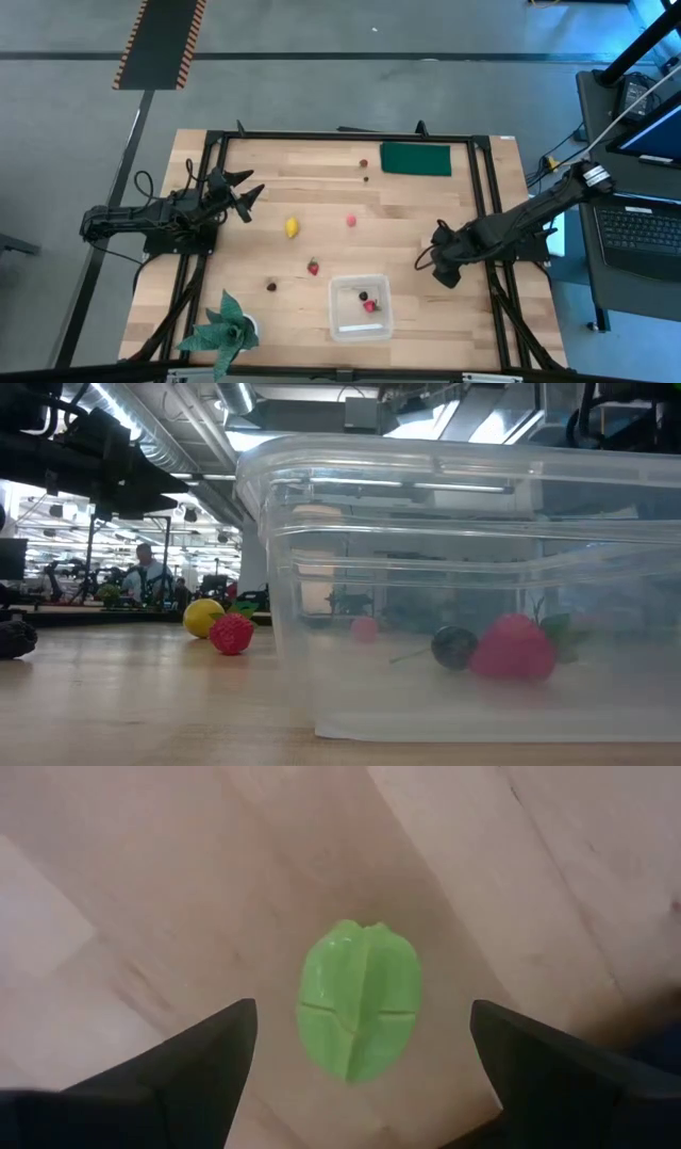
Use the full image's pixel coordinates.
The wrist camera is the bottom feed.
Am I, at my fingertips, closer than 5 centimeters to the light green fruit at column 358, row 1000? Answer yes or no.
=> Yes.
